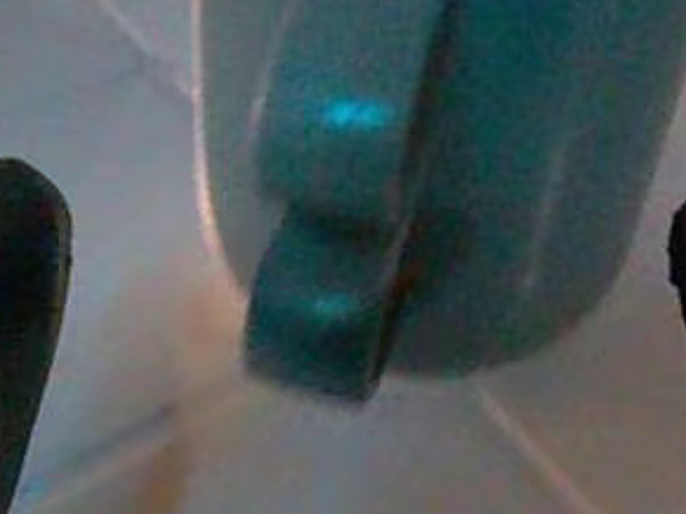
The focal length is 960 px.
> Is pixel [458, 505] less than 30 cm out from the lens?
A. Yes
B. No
A
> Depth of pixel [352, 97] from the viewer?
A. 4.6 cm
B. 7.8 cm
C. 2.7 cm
B
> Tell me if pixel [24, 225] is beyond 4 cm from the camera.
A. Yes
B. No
A
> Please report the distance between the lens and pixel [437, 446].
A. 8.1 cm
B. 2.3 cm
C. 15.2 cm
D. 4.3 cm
C
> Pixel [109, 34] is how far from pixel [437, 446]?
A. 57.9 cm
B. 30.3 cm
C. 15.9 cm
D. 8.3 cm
C
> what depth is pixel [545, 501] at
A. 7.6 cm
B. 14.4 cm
B
